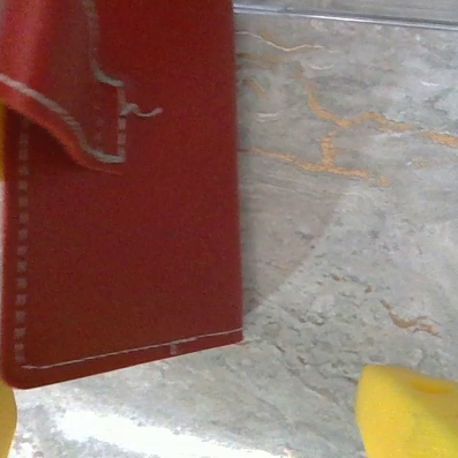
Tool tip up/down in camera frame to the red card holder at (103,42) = up
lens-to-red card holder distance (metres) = 0.094
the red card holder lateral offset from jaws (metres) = left 0.017
